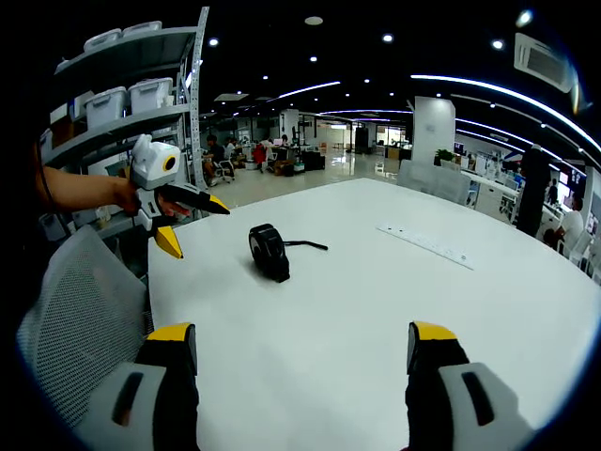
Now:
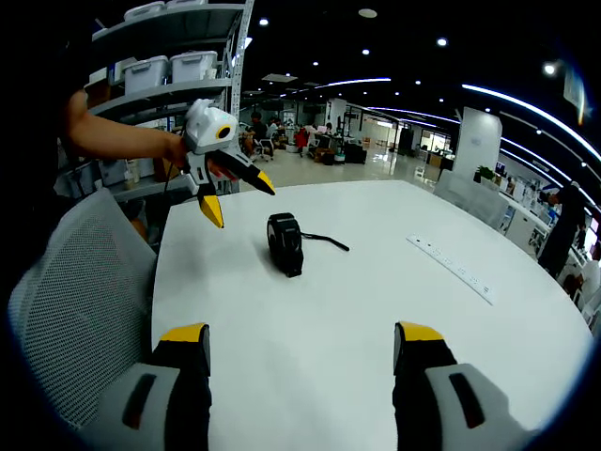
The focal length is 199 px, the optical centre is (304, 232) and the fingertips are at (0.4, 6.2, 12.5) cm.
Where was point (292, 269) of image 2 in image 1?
[281, 274]
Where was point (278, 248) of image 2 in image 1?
[263, 257]
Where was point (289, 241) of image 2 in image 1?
[274, 248]
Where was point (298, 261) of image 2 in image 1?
[284, 266]
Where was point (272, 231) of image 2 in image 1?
[256, 243]
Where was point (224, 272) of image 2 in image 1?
[216, 288]
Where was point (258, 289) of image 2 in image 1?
[248, 298]
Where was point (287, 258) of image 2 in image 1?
[273, 266]
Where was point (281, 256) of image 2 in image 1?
[267, 264]
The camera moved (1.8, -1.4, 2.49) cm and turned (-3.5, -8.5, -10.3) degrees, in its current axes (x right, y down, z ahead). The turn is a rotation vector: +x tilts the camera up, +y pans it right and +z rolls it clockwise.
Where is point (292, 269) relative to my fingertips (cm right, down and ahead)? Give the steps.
In image 1: (281, 274)
Lens distortion: too large to triangulate
Depth by eye ≈ 33.9 cm
Right of the camera = (x - centre x) * depth / focal length = (292 - 304) * 33.9 / 199 = -2.0 cm
Down from the camera = (y - centre y) * depth / focal length = (269 - 232) * 33.9 / 199 = 6.3 cm
Offset = (right, down, depth) - fingertips = (-2.0, 6.3, 33.9) - (0.4, 6.2, 12.5) = (-2.4, 0.1, 21.4) cm
Between the fingers? no
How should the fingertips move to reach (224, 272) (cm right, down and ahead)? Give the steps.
In image 1: (216, 288)
Lens distortion: too large to triangulate
Depth by eye ≈ 32.9 cm
Right of the camera ≈ -14.3 cm
Down from the camera ≈ 7.2 cm
Offset = (right, down, depth) - fingertips = (-14.3, 7.2, 32.9) - (0.4, 6.2, 12.5) = (-14.7, 1.0, 20.4) cm
Between the fingers? no
